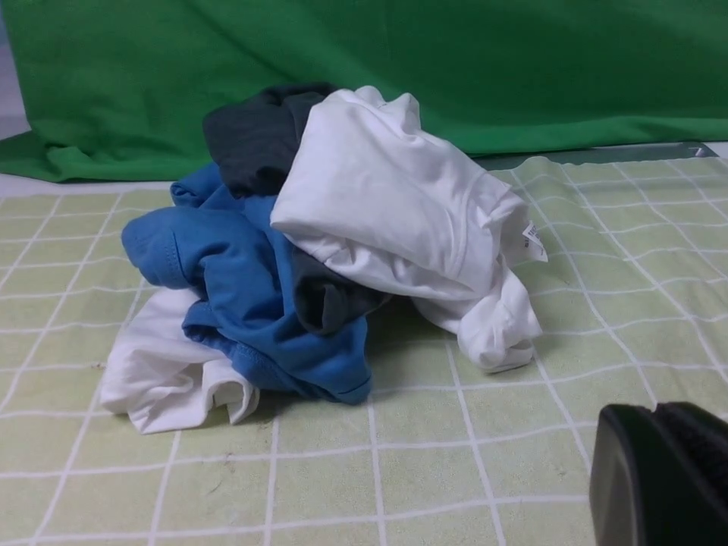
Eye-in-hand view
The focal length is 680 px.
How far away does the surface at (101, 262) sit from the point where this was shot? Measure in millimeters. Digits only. 486
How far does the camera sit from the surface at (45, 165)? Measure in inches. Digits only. 24.7
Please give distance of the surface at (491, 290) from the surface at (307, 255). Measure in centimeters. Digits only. 10.5
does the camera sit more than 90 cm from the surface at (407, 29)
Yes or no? no
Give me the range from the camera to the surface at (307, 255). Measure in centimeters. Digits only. 35.4
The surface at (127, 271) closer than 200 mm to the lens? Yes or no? no
